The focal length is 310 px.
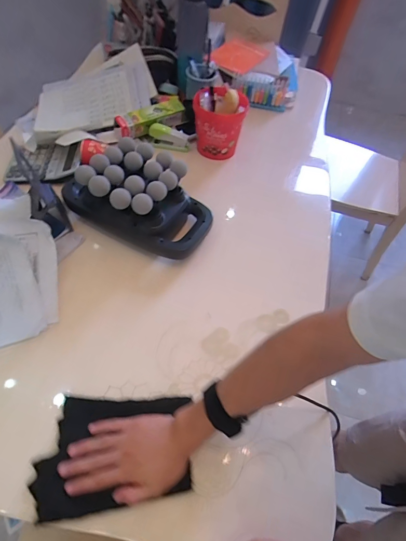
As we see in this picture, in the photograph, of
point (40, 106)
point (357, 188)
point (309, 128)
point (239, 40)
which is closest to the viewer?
point (40, 106)

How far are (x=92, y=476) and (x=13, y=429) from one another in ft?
0.444

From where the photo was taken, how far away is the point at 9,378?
1.557ft

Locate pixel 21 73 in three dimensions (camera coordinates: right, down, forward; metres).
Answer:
(-0.827, -0.893, 1.409)

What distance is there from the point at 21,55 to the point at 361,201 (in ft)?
5.845

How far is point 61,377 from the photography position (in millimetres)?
486

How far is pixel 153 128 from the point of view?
0.806 meters

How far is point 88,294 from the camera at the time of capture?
0.569m

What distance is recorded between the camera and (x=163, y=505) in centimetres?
39.6

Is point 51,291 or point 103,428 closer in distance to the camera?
point 103,428

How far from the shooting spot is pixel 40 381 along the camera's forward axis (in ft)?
1.565

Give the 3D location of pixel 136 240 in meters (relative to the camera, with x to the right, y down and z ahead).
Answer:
(-0.129, -0.058, 0.600)

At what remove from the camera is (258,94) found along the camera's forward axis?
950mm

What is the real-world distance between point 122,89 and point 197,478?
0.948 metres

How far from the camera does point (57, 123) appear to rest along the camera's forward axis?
2.733 feet

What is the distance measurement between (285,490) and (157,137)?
797 mm

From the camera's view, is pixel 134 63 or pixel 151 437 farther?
pixel 134 63

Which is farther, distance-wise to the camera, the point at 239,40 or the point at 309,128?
the point at 309,128

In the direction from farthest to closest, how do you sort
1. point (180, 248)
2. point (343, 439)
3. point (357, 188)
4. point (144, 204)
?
1. point (357, 188)
2. point (343, 439)
3. point (180, 248)
4. point (144, 204)

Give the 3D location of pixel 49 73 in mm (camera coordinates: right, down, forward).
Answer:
(-704, -904, 1425)

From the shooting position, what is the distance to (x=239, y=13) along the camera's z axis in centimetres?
109.7

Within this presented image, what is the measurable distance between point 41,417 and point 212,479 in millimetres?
257

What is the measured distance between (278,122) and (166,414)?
36.85 inches
